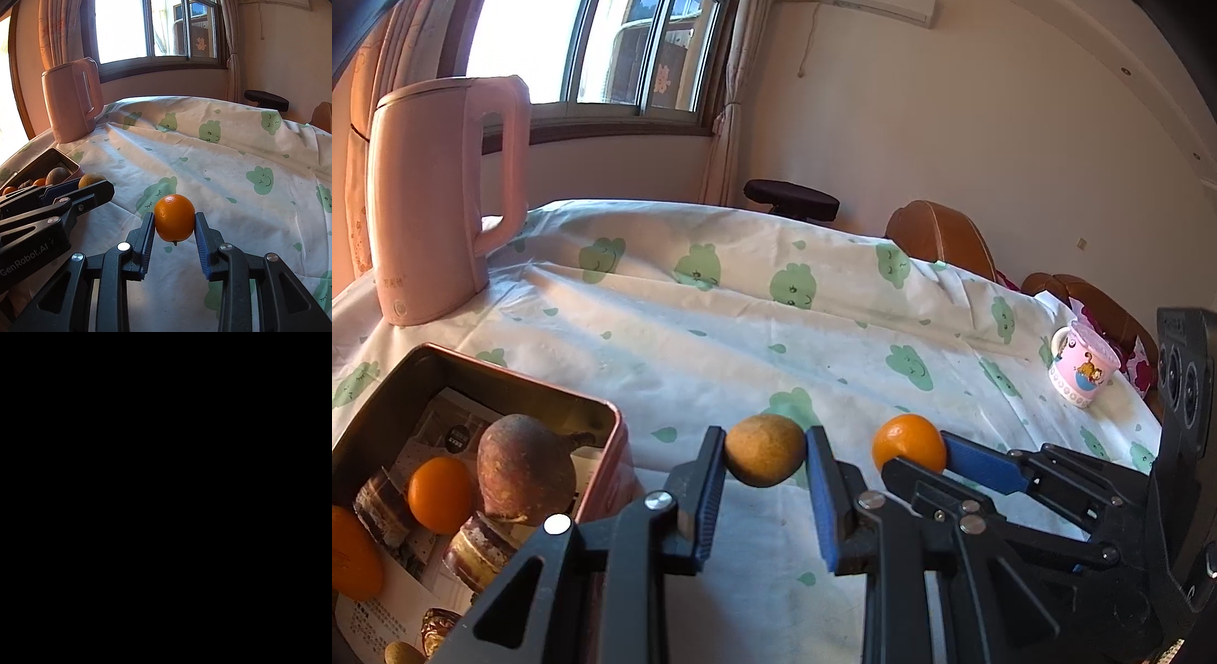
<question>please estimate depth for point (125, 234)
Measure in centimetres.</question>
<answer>About 14.9 centimetres</answer>
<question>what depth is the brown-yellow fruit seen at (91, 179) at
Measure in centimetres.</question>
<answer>About 12.6 centimetres</answer>
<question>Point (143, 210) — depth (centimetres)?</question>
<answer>About 17.3 centimetres</answer>
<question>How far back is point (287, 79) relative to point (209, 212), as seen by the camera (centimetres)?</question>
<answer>About 123.4 centimetres</answer>
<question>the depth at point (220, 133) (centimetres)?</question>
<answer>About 27.2 centimetres</answer>
